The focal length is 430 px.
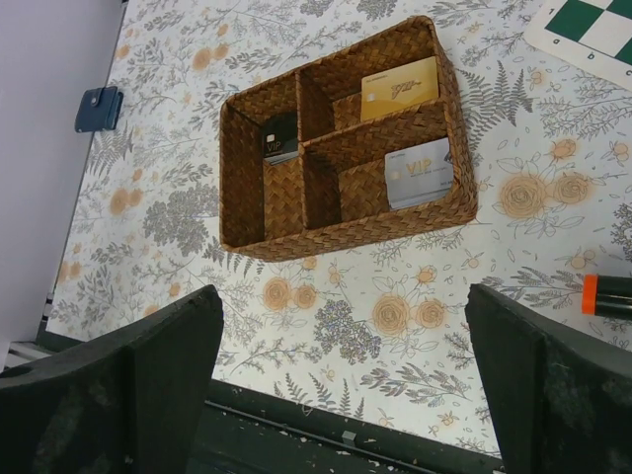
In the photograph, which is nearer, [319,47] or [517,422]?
[517,422]

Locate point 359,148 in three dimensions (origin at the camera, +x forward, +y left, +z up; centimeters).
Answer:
(44.9, -4.7, 9.3)

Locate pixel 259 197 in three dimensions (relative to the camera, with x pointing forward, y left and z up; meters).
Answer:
(0.542, 0.070, 0.049)

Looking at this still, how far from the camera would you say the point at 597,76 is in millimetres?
374

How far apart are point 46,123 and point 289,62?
0.516 meters

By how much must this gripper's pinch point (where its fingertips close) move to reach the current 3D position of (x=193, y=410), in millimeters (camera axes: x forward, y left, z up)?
(-26, 45, -29)

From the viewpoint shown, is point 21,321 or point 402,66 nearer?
point 402,66

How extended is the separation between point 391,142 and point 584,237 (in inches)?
7.99

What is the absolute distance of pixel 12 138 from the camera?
77.5cm

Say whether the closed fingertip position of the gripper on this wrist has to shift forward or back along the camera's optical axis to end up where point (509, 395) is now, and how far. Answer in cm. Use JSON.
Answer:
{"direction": "back", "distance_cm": 4.0}

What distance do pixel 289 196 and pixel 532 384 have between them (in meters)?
0.453

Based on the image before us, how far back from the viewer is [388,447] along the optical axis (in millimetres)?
405

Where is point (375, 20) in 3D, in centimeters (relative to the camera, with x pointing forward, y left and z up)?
(52.4, -7.4, 26.7)

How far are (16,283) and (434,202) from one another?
776mm

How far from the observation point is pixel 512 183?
39.6 centimetres

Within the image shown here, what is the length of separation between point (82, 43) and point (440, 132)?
77.9cm

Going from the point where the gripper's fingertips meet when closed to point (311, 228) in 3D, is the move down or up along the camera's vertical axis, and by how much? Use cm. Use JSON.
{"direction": "up", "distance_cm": 2.8}

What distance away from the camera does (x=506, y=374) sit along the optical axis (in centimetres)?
11.0

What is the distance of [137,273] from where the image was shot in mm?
652

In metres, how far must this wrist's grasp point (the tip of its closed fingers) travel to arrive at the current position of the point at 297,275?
0.355

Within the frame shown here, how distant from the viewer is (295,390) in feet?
1.542

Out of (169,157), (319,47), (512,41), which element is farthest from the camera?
(169,157)

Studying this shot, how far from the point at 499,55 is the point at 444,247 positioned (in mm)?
208

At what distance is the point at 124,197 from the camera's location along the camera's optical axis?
27.96 inches

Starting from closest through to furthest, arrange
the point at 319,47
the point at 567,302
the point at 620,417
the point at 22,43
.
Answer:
the point at 620,417
the point at 567,302
the point at 319,47
the point at 22,43

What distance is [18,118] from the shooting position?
781mm

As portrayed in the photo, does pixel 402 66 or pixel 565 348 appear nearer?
pixel 565 348
